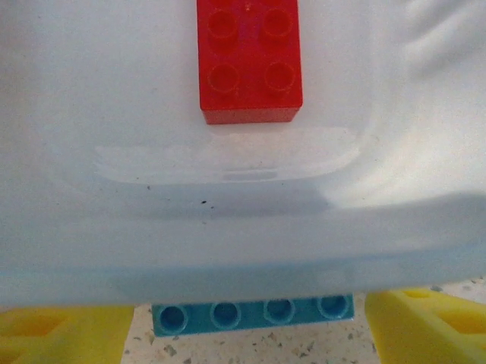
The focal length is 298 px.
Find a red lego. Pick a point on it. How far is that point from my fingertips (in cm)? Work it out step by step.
Where the fingertips would meet: pixel (248, 295), depth ≈ 9.3 cm
Red lego: pixel (250, 61), depth ≈ 9.2 cm
Forward = object depth - fingertip depth = 9.2 - 9.3 = -0.1 cm
Right of the fingertips ≈ 0.1 cm
Down from the fingertips ≈ -7.3 cm
Straight-line distance = √(forward² + right² + down²) = √((-0.1)² + 0.1² + (-7.3)²) = 7.3 cm
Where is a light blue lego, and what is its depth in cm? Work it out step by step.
Location: (252, 314)
Edge pixels: (152, 321), (354, 310)
Apparent size = √((354 - 152)² + (321 - 310)²) = 202 px
Actual size ≈ 6.2 cm
Depth = focal length × actual size / apparent size = 298 × 6.2 / 202 = 9.1 cm
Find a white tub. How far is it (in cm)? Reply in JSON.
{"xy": [152, 190], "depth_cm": 11.3}
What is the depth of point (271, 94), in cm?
9.2
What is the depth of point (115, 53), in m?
0.112
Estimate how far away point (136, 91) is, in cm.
11.3
